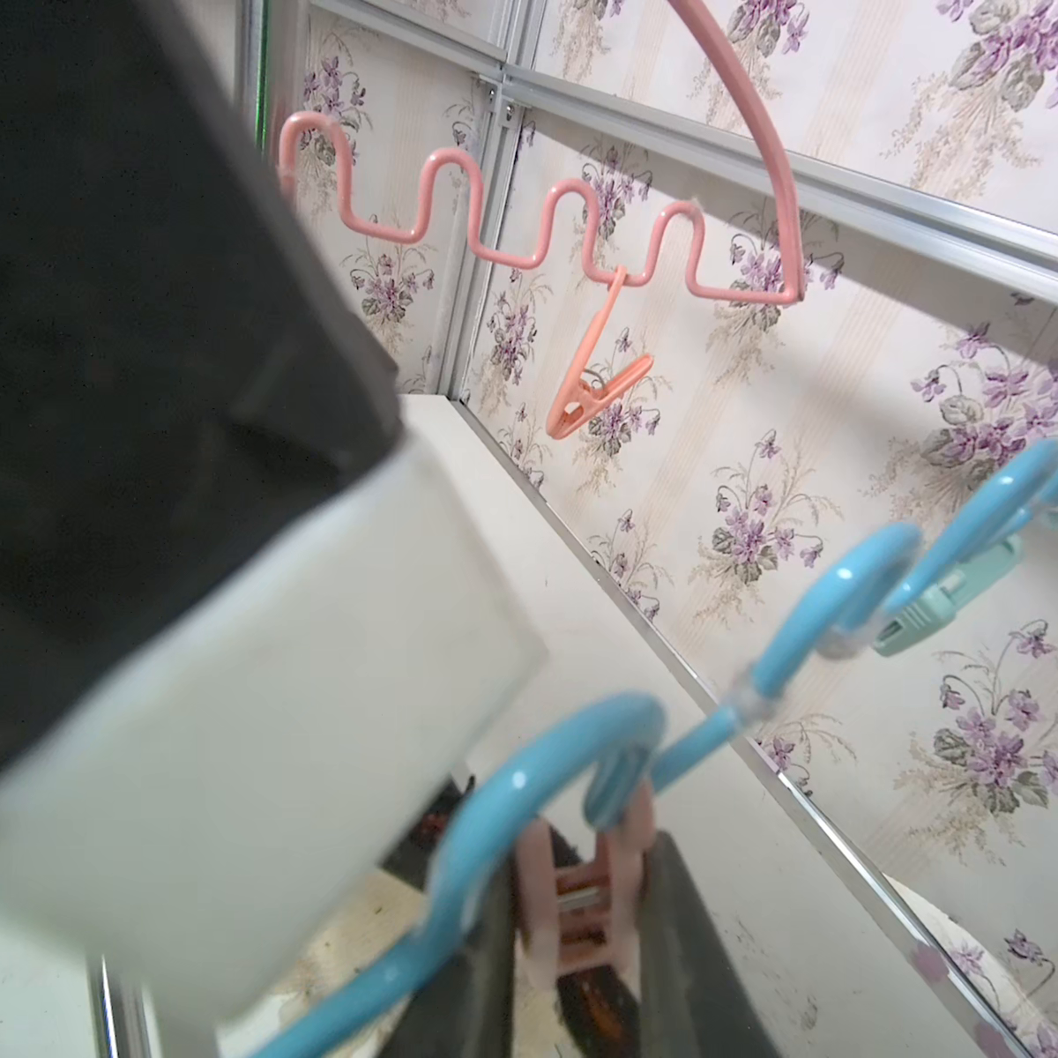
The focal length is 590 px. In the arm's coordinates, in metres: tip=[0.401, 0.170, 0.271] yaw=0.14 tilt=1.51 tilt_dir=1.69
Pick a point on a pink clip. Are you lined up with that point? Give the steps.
Pink clip: pixel (578, 905)
Where the gripper would land if it went straight down: (574, 864)
Gap right in the picture: about -0.001 m
Gap up in the picture: about -0.008 m
Picture right, in the arm's axes = (cos(yaw), sin(yaw)) = (cos(0.14), sin(0.14)) = (0.990, 0.140)
Picture up, in the arm's axes = (-sin(yaw), cos(yaw)) = (-0.140, 0.990)
Move = gap right * picture right + gap up * picture up = -0.001 * (0.990, 0.140) + (-0.008) * (-0.140, 0.990) = (0.000, -0.008) m
Goal = tip + move = (0.401, 0.170) + (0.000, -0.008) = (0.401, 0.162) m
Distance to move = sqrt(0.000^2 + (-0.008)^2) = 0.008 m
Lined up (within 0.02 m)? 0.008 < 0.02, so yes
